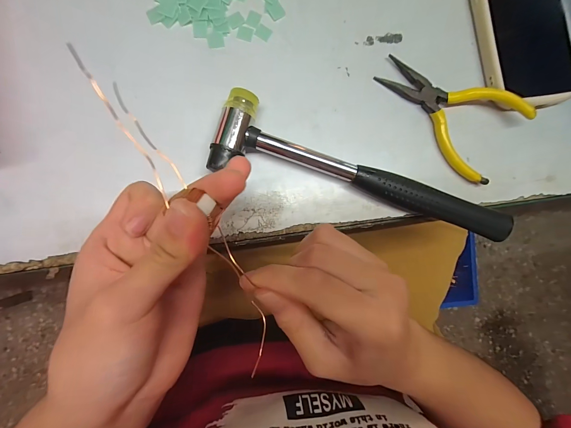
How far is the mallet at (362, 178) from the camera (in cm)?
20.2
